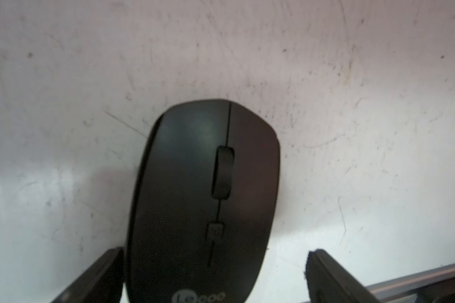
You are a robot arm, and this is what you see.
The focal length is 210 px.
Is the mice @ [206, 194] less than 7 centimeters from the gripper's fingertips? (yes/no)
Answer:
Yes
